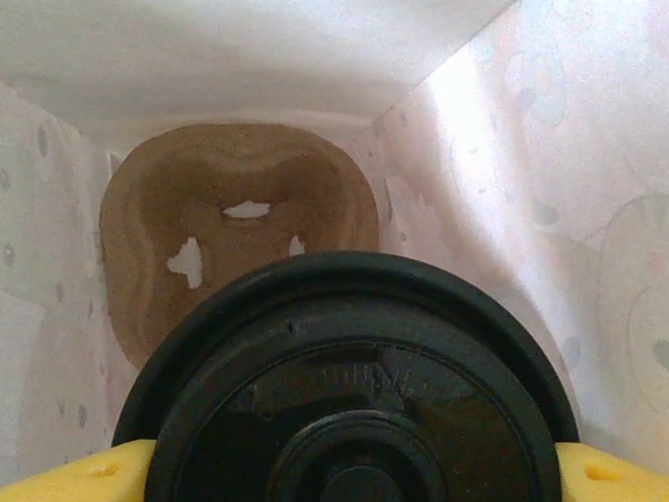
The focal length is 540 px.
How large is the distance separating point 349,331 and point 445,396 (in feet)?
0.06

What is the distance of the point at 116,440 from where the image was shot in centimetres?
9.5

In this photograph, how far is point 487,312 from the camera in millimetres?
94

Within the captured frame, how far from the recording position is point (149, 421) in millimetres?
96

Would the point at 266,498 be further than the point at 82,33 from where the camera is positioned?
No

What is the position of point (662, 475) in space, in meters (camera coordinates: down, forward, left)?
(0.036, 0.083, -0.053)

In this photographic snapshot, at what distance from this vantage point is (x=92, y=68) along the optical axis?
0.14 meters

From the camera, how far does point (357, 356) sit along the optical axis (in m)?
0.08

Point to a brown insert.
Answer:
(240, 229)

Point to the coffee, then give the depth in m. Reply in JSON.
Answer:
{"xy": [349, 388], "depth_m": 0.082}

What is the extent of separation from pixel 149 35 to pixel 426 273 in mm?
86

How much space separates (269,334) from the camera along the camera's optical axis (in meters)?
0.08

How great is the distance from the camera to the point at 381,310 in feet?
0.28

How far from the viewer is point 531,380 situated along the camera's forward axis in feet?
0.31

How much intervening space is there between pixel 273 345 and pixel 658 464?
0.07m

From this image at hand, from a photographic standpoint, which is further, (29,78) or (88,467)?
(29,78)

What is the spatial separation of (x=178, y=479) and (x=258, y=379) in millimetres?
19

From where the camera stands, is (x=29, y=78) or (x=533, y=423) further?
(x=29, y=78)

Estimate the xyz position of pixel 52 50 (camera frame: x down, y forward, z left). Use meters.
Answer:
(-0.048, 0.132, 0.068)
